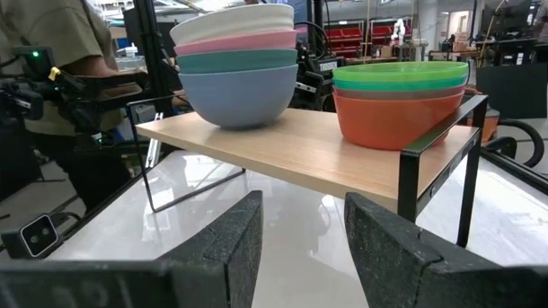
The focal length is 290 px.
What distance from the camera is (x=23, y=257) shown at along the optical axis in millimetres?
376

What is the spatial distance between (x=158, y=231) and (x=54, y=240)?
14.3 centimetres

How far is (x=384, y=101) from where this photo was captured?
0.795 ft

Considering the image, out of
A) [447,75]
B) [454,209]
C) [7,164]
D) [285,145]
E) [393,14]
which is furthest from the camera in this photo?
[393,14]

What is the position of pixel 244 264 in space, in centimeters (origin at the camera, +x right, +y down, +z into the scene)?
(-0.7, 2.8, 7.3)

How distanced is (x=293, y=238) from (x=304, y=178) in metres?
0.210

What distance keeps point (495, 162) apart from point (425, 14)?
3.704m

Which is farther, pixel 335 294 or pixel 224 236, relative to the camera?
pixel 335 294

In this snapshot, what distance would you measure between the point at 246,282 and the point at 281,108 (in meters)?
0.327

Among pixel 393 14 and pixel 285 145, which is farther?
pixel 393 14

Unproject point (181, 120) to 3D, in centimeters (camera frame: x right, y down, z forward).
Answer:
(-15.1, -5.4, 47.7)

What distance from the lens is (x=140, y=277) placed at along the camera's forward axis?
0.112 feet

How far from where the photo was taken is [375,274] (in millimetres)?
77

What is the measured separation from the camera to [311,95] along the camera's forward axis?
631 mm

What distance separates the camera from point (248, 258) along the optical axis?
78 mm

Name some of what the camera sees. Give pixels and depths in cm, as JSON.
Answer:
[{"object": "shelf", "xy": [292, 145], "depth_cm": 30.9}]

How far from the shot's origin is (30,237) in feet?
1.258

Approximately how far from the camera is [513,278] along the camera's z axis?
3.7 cm
